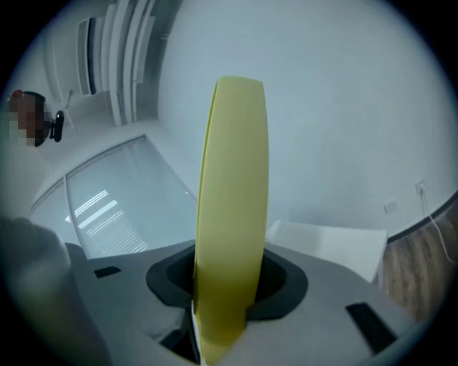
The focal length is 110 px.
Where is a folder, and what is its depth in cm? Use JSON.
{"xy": [232, 193], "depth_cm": 7.3}
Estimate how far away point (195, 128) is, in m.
1.012
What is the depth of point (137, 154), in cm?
103.1
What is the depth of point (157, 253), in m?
0.061
